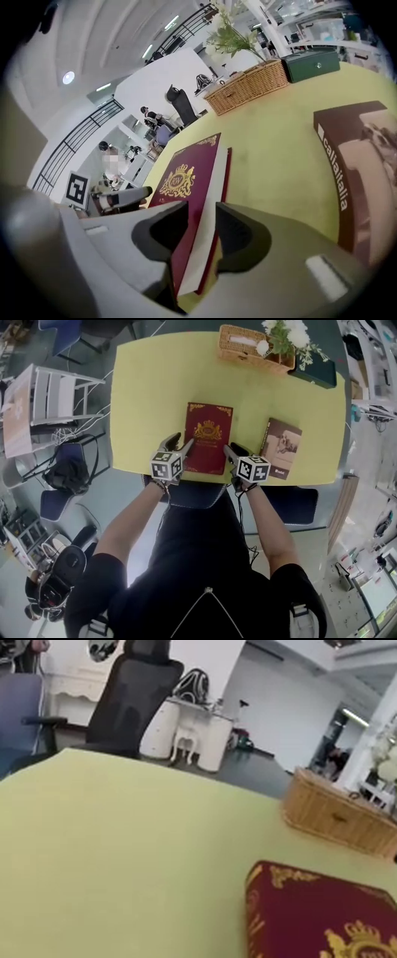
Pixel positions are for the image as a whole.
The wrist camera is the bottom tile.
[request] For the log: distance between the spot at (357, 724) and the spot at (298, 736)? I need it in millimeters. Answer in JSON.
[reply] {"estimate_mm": 1535}
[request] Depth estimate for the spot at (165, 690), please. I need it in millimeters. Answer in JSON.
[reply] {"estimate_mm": 1110}
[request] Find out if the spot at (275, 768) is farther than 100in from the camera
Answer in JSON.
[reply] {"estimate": true}
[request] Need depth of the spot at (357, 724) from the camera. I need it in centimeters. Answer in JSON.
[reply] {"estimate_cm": 478.4}
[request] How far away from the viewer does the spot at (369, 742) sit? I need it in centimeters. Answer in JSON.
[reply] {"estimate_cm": 229.4}
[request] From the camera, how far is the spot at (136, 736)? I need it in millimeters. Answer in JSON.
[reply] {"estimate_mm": 1152}
